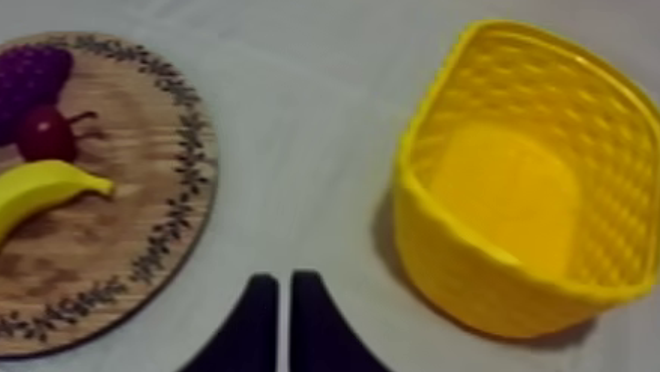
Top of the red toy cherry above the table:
44 mm
